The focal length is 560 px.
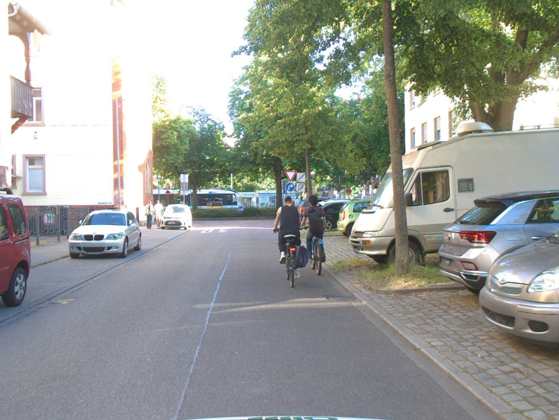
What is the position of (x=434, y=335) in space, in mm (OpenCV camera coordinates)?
(1847, 1420, 6806)

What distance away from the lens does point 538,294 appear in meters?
5.52

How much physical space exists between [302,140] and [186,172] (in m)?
32.1

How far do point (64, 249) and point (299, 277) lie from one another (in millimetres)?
11186

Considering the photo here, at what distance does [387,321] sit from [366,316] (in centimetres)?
37

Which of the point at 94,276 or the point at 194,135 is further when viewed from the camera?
the point at 194,135

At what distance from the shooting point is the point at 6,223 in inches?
348

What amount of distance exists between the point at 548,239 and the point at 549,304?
138cm

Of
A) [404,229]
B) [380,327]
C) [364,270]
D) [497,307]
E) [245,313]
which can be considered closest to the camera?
[497,307]

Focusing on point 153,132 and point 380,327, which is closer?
point 380,327

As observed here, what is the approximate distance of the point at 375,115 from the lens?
1835 inches

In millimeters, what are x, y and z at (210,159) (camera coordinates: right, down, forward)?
(-6863, -4844, 56206)

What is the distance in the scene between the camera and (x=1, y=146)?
17.1 m

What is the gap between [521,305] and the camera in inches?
223

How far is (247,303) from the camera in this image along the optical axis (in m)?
9.14

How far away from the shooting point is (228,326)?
740 centimetres

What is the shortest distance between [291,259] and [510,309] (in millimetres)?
5887

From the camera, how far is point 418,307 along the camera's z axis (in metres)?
8.41

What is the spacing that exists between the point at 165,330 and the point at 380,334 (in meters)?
2.70

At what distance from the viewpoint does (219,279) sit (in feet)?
39.9

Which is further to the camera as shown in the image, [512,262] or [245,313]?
[245,313]

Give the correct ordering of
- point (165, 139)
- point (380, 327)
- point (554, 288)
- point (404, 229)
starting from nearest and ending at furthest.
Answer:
point (554, 288)
point (380, 327)
point (404, 229)
point (165, 139)

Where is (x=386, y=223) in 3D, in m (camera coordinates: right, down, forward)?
(2.31, 0.27, 12.30)
